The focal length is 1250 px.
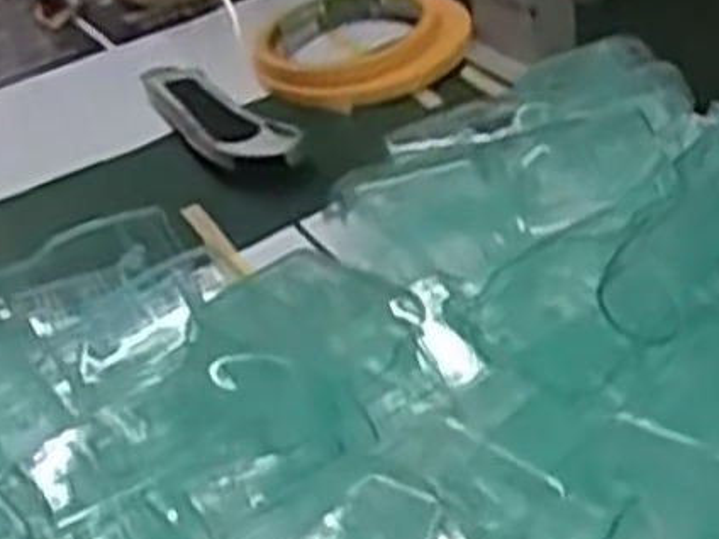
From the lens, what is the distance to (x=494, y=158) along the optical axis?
1.517ft

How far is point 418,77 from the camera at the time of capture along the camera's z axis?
2.006 ft

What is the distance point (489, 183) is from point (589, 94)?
7.9cm

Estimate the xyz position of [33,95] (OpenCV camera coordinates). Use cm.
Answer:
(-16.9, -9.0, 64.7)

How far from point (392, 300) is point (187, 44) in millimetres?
389

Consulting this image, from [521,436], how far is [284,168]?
0.23 m

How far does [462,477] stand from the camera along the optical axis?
0.35 metres

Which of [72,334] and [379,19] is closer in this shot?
[72,334]

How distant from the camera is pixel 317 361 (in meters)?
0.36

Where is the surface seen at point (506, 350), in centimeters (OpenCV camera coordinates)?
(4.1, 2.3, 35.2)

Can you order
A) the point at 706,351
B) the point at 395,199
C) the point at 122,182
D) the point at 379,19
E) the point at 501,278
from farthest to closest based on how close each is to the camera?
the point at 379,19 → the point at 122,182 → the point at 395,199 → the point at 501,278 → the point at 706,351

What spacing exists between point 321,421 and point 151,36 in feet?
1.22

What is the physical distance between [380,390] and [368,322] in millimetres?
26

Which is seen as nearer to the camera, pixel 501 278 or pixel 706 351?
pixel 706 351

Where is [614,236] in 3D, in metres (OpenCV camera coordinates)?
(0.082, -0.011, 0.399)

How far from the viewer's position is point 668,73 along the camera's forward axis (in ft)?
1.71

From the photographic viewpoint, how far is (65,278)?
44.8cm

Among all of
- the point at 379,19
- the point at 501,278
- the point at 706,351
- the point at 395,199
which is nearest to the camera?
the point at 706,351

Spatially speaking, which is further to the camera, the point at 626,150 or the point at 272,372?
the point at 626,150

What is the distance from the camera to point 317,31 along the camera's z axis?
666mm

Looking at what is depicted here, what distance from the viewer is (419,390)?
38.4cm

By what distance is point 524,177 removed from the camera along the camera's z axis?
18.35 inches

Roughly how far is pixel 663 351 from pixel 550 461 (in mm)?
43
